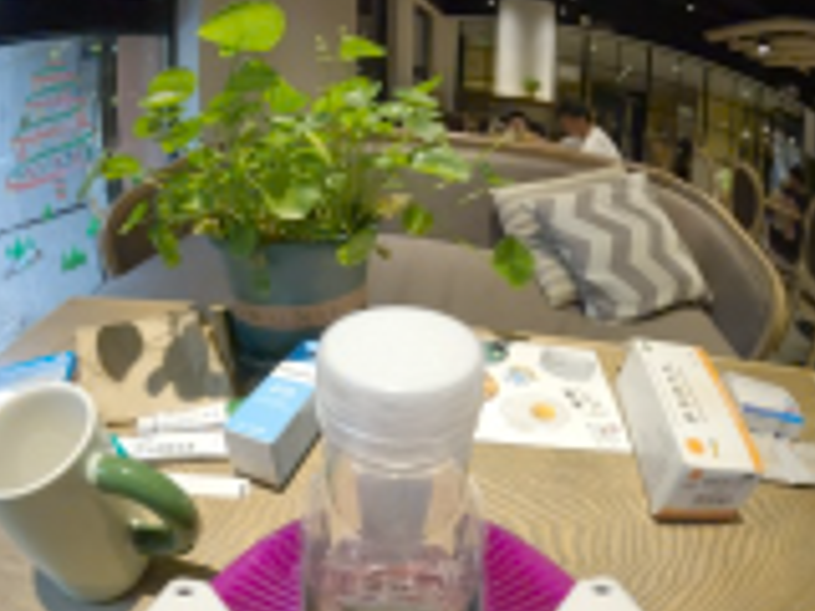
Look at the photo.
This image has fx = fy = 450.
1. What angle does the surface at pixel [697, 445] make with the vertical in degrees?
88°
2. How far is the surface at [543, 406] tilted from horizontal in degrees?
2°
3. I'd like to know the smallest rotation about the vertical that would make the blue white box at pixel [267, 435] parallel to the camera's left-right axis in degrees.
71°
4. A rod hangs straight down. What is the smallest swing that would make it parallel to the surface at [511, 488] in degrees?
90°
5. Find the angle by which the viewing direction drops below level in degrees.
26°
